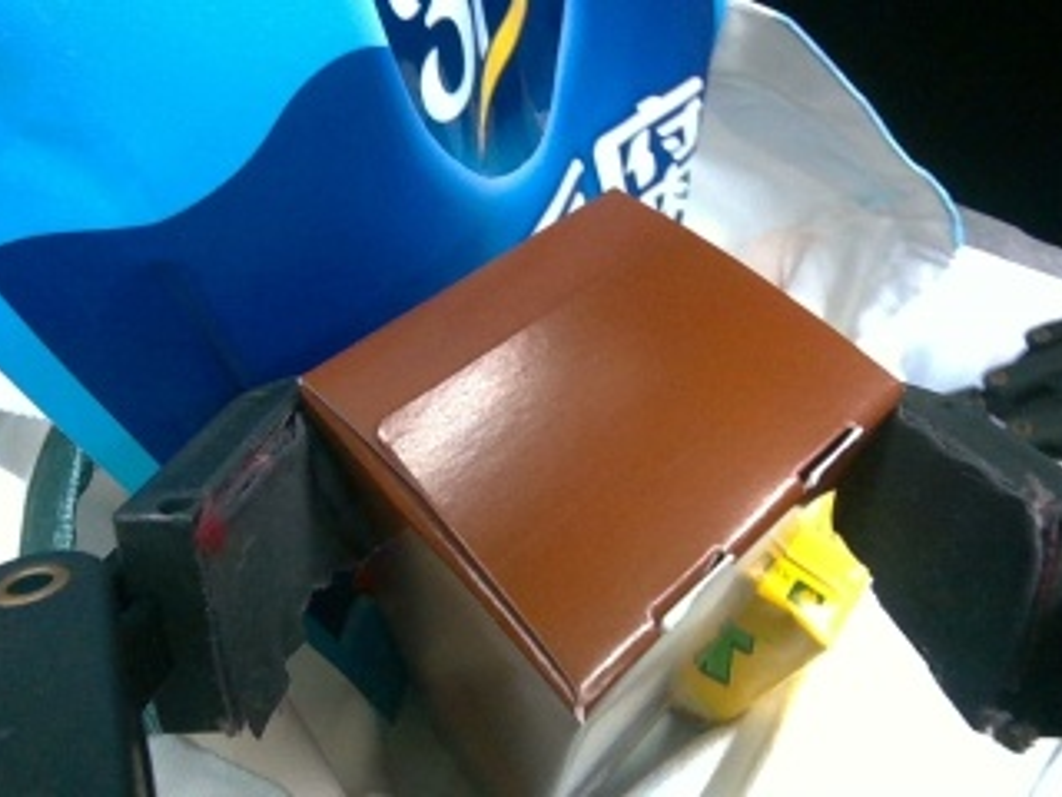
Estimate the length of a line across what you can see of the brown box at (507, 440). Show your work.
Physical span: about 4.5 cm
Edges: (375, 337), (694, 585)
Span in the image = sqrt((694 - 375)^2 + (585 - 337)^2) = 404 px
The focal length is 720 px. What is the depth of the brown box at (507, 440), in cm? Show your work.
Distance = focal length * physical span / span in the image = 720 * 4.5 / 404 = 8.0 cm
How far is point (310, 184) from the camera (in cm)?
8.9
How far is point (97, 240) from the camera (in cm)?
7.2
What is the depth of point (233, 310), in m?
0.087
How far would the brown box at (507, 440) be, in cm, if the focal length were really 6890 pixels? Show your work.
Distance = focal length * physical span / span in the image = 6890 * 4.5 / 404 = 76.7 cm
